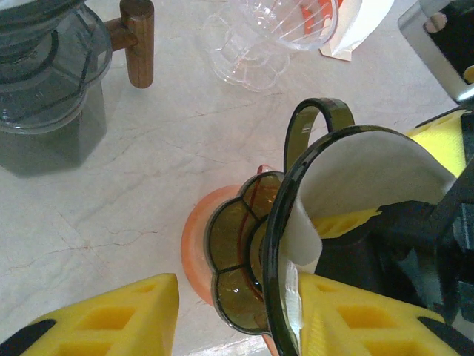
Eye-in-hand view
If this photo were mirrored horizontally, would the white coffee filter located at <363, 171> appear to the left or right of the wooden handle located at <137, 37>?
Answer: Left
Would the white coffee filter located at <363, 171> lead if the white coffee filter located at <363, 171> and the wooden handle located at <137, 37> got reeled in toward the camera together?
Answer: Yes
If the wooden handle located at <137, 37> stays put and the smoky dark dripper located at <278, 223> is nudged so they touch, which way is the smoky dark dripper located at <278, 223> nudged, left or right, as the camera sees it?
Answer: Left
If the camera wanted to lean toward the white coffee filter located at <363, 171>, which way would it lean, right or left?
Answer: Right
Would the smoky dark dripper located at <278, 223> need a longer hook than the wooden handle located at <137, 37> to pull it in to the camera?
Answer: No
